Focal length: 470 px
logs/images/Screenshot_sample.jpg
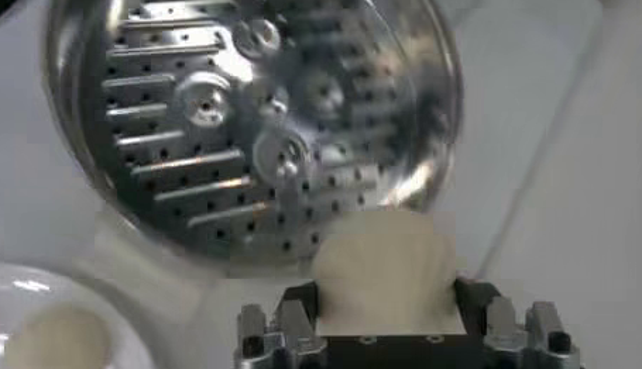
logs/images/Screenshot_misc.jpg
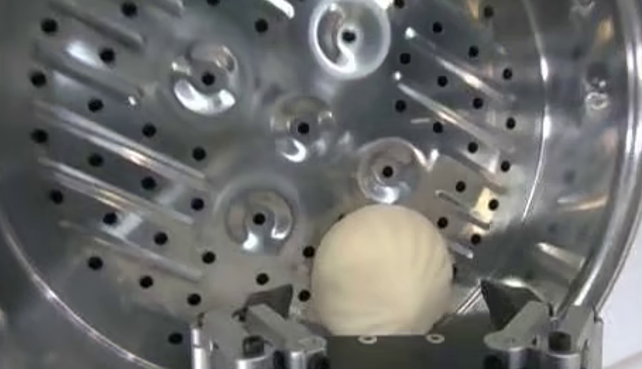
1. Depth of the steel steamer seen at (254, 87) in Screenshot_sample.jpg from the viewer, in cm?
40.2 cm.
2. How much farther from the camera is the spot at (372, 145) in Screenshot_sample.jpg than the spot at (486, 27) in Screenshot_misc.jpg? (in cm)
17.6 cm.
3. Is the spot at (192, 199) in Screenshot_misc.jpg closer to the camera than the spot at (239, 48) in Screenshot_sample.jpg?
Yes.
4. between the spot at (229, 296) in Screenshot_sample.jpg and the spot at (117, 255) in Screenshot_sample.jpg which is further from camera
The spot at (229, 296) in Screenshot_sample.jpg.
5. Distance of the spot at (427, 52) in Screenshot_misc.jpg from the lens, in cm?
24.4 cm.
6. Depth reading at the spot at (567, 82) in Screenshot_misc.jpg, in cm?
23.7 cm.
